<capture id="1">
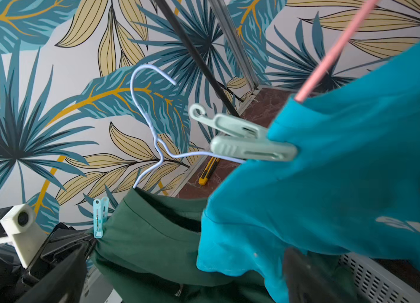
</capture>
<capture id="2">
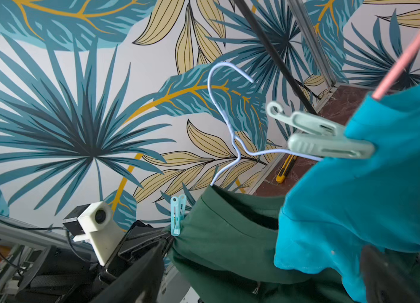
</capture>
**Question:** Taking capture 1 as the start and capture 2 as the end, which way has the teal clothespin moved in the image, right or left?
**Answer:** Right

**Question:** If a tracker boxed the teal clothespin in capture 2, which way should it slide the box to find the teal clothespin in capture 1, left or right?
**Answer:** Left

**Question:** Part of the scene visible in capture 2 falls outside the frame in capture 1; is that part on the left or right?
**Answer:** Left

